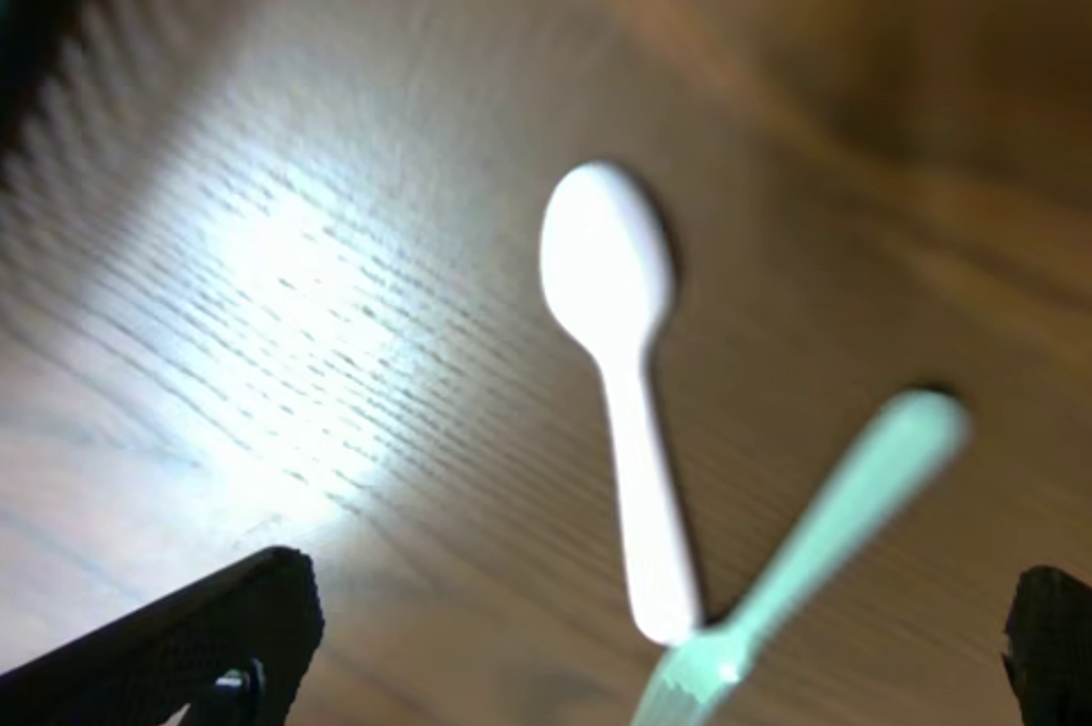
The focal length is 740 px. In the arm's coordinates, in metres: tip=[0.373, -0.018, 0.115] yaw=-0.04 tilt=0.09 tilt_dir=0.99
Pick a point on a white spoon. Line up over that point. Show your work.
White spoon: at (605, 248)
Where the gripper would land: (638, 320)
Offset right in the picture ≈ -0.010 m
Offset up in the picture ≈ 0.021 m
Picture right, in the arm's axes = (cos(yaw), sin(yaw)) = (cos(-0.04), sin(-0.04)) = (0.999, -0.040)
Picture up, in the arm's axes = (-sin(yaw), cos(yaw)) = (0.040, 0.999)
Move = offset right × picture right + offset up × picture up = -0.010 × (0.999, -0.040) + 0.021 × (0.040, 0.999) = (-0.009, 0.021) m
Target = tip + move = (0.373, -0.018) + (-0.009, 0.021) = (0.364, 0.003) m
Distance to move = √((-0.009)² + 0.021²) = 0.023 m
Lined up before the move (within 0.02 m)? 0.023 ≥ 0.02, so no
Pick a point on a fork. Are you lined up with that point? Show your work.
Fork: at (913, 436)
Where the gripper would land: (638, 320)
Offset right in the picture ≈ 0.084 m
Offset up in the picture ≈ -0.038 m
Picture right, in the arm's axes = (cos(yaw), sin(yaw)) = (cos(-0.04), sin(-0.04)) = (0.999, -0.040)
Picture up, in the arm's axes = (-sin(yaw), cos(yaw)) = (0.040, 0.999)
Move = offset right × picture right + offset up × picture up = 0.084 × (0.999, -0.040) + (-0.038) × (0.040, 0.999) = (0.082, -0.041) m
Target = tip + move = (0.373, -0.018) + (0.082, -0.041) = (0.455, -0.059) m
Distance to move = √(0.082² + (-0.041)²) = 0.092 m
Lined up (within 0.02 m)? 0.092 ≥ 0.02, so no
